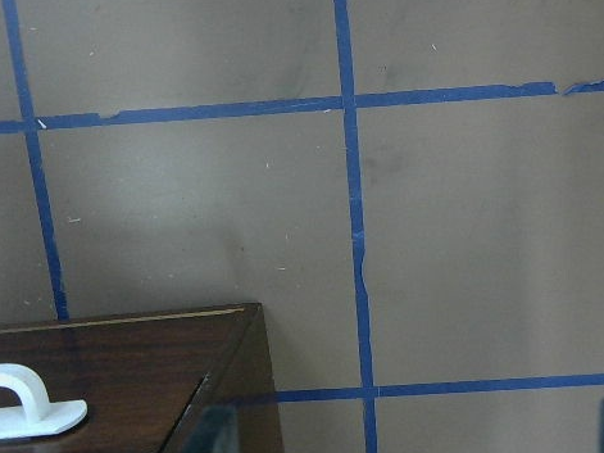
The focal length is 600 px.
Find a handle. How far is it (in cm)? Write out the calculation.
Position in the image: (40, 416)
Edges: (16, 364), (22, 436)
Size in pixels = sqrt((22 - 16)^2 + (436 - 364)^2) = 72 px
Physical size ≈ 3.8 cm
Distance from the camera = focal length * physical size / size in pixels = 600 * 3.8 / 72 = 31.7 cm
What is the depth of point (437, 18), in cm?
43.5
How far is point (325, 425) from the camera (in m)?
0.51
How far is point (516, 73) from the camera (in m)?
0.44
